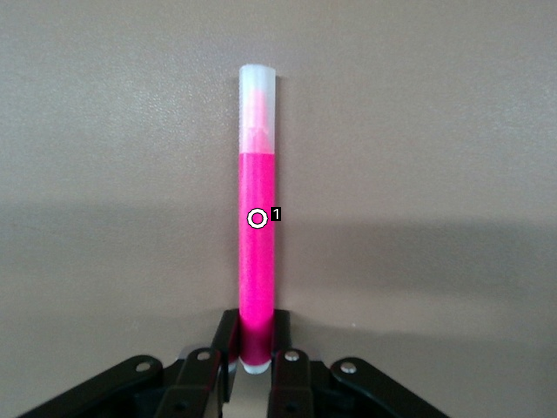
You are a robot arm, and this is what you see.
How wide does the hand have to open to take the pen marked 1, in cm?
1.5 centimeters.

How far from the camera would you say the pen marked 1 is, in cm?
14.1 centimeters.

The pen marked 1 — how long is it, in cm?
13.0 centimeters.

